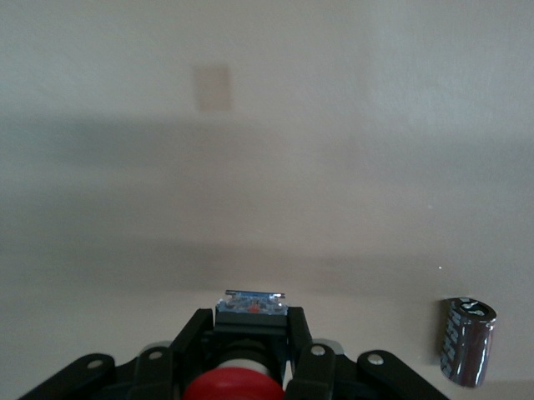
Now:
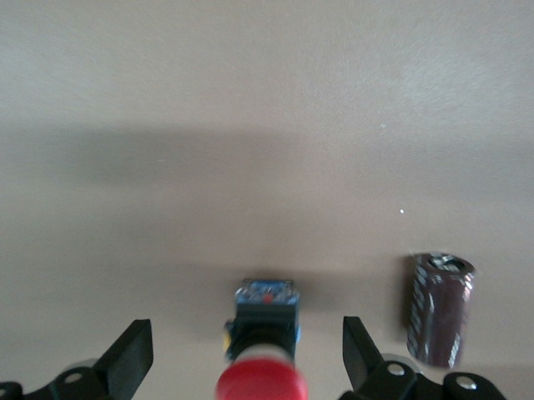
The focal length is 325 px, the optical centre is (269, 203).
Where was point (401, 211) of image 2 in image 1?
[439, 267]
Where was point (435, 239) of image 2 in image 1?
[464, 288]
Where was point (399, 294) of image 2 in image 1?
[434, 328]
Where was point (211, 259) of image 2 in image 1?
[292, 302]
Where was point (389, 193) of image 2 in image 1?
[431, 254]
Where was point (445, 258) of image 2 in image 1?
[473, 304]
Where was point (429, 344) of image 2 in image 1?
[460, 369]
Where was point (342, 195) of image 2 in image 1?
[396, 256]
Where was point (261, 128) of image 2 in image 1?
[339, 207]
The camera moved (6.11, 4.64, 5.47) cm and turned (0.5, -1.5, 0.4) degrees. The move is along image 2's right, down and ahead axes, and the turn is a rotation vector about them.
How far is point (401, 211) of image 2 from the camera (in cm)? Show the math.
Same point in image 1: (439, 267)
Lens distortion: small
Corrected for the turn = (439, 267) rotated by (-0.5, 1.5, -0.4) degrees = (451, 270)
Disparity in y = 270 - 211 = 59 px
Pixels from centre = 270 - 203 = 67 px
Depth = (focal length * move down - pixels from centre * move ahead) / disparity = (325 * 4.64 - 67 * 5.47) / 59 = (1508 - 366.49) / 59 = 1141.51 / 59 = 19.3 cm
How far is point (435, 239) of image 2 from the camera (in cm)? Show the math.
Same point in image 1: (464, 288)
Lens distortion: small
Corrected for the turn = (464, 288) rotated by (-0.5, 1.5, -0.4) degrees = (477, 291)
Disparity in y = 291 - 239 = 52 px
Pixels from centre = 291 - 203 = 88 px
Depth = (focal length * move down - pixels from centre * move ahead) / disparity = (325 * 4.64 - 88 * 5.47) / 52 = (1508 - 481.36) / 52 = 1026.64 / 52 = 19.7 cm
